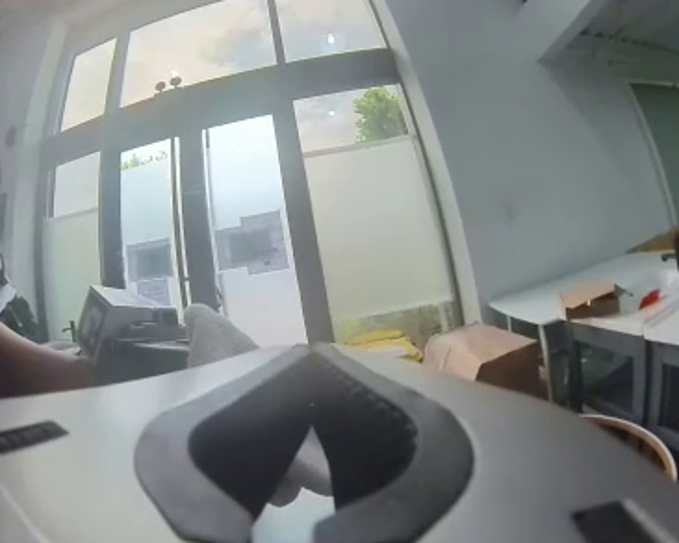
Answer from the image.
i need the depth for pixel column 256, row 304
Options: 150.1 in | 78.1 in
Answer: 78.1 in
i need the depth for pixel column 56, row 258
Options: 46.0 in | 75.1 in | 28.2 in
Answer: 75.1 in
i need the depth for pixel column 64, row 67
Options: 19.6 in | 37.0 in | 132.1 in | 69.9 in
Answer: 69.9 in
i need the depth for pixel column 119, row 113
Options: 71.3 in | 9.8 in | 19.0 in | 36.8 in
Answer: 71.3 in
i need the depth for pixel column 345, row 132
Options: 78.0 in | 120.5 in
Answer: 78.0 in
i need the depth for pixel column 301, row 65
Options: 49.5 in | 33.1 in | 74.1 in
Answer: 74.1 in
